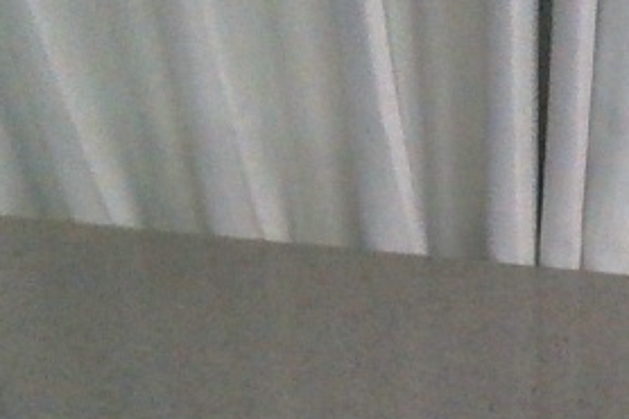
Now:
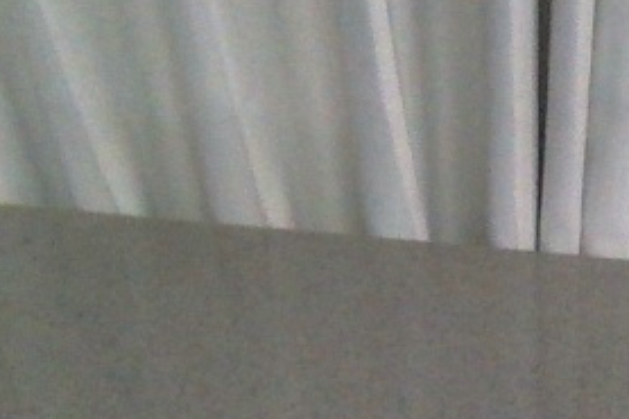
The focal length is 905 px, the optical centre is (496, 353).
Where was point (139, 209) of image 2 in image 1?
[133, 221]
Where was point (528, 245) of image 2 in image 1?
[527, 260]
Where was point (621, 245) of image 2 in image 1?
[622, 260]
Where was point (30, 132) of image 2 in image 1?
[23, 142]
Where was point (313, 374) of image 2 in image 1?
[308, 394]
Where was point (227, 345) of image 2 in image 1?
[221, 362]
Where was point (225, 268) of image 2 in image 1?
[220, 282]
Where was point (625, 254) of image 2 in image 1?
[627, 269]
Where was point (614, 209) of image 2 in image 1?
[615, 223]
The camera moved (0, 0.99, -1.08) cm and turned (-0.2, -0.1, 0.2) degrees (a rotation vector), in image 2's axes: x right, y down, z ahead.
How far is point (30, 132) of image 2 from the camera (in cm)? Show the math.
Match in image 1: (23, 142)
Lens distortion: small
Without the rotation = (23, 142) rotated by (0.2, 0.1, -0.2) degrees = (24, 141)
Disparity in y = 141 - 132 = 9 px, too small to triangulate
Depth: about 79.2 cm
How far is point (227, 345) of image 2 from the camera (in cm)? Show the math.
Match in image 1: (221, 362)
Lens distortion: small
Without the rotation = (221, 362) rotated by (0.2, 0.1, -0.2) degrees = (223, 360)
Disparity in y = 360 - 345 = 15 px
Pixels from centre = 360 - 353 = 7 px
Depth = (focal length * move down - pixels from centre * move ahead) / disparity = (905 * 0.99 - 7 * (-1.08)) / 15 = (895.95 - (-7.56)) / 15 = 903.51 / 15 = 60.2 cm
